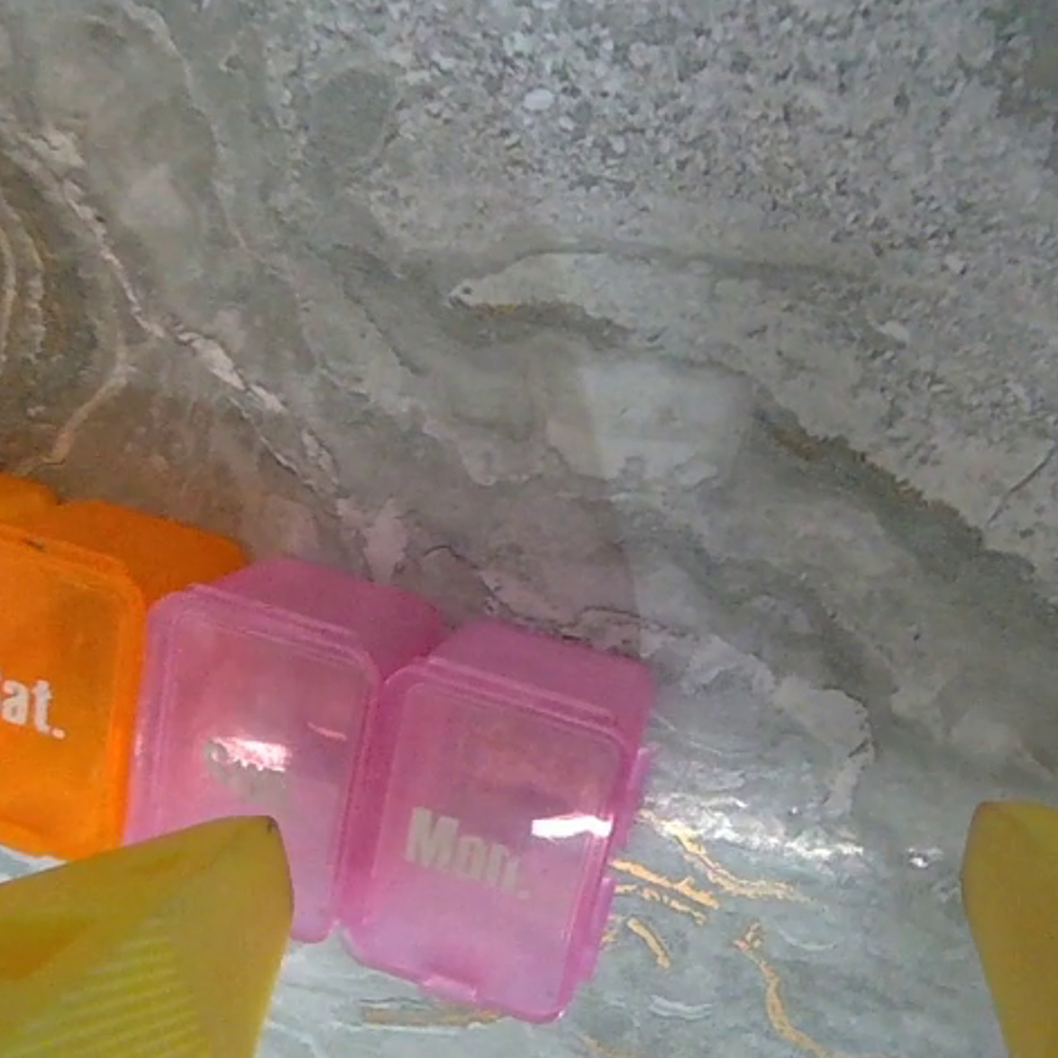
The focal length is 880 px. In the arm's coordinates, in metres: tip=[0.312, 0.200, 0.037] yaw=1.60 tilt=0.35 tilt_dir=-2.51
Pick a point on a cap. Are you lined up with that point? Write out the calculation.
Cap: at (270, 659)
Going straight down, the gripper lands at: (628, 844)
Error right in the image: about -0.040 m
Error up in the image: about 0.020 m
Image right, in the arm's axes = (cos(yaw), sin(yaw)) = (cos(1.60), sin(1.60)) = (-0.029, 1.000)
Image up, in the arm's axes = (-sin(yaw), cos(yaw)) = (-1.000, -0.029)
Move = error right * image right + error up * image up = -0.040 * (-0.029, 1.000) + 0.020 * (-1.000, -0.029) = (-0.019, -0.041) m
Target = tip + move = (0.312, 0.200) + (-0.019, -0.041) = (0.293, 0.159) m
Distance to move = sqrt((-0.019)^2 + (-0.041)^2) = 0.045 m
Lined up (within 0.02 m)? 0.045 >= 0.02, so no
